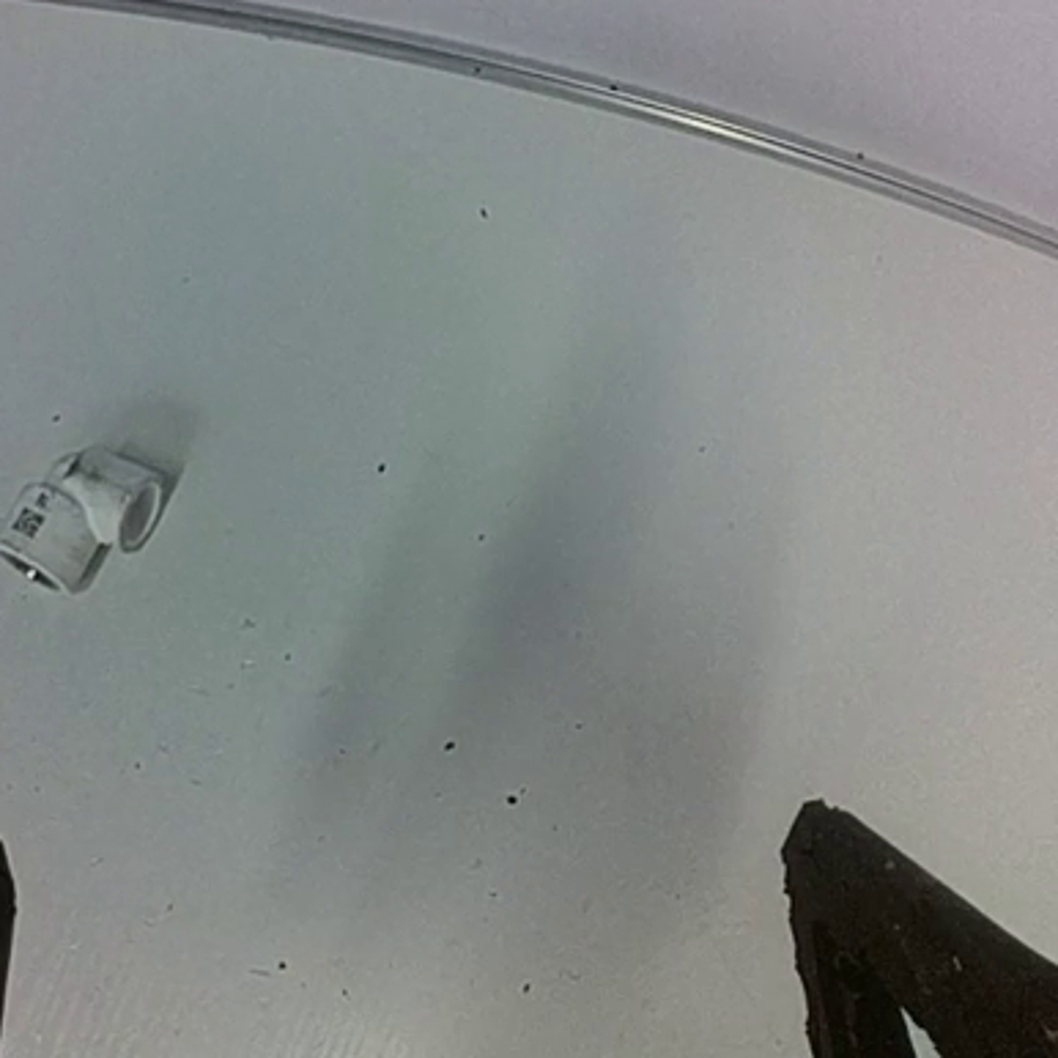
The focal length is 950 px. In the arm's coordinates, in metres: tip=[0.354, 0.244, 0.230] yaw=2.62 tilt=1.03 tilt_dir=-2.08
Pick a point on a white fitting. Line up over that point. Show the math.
White fitting: at (97, 502)
Spot straight below the gripper: (418, 928)
Offset right in the picture ≈ -0.119 m
Offset up in the picture ≈ 0.149 m
Picture right, in the arm's axes = (cos(yaw), sin(yaw)) = (cos(2.62), sin(2.62)) = (-0.867, 0.498)
Picture up, in the arm's axes = (-sin(yaw), cos(yaw)) = (-0.498, -0.867)
Move = offset right * picture right + offset up * picture up = -0.119 * (-0.867, 0.498) + 0.149 * (-0.498, -0.867) = (0.029, -0.188) m
Target = tip + move = (0.354, 0.244) + (0.029, -0.188) = (0.383, 0.056) m
Distance to move = sqrt(0.029^2 + (-0.188)^2) = 0.190 m
Lined up to begin with (within 0.02 m)? 0.190 >= 0.02, so no
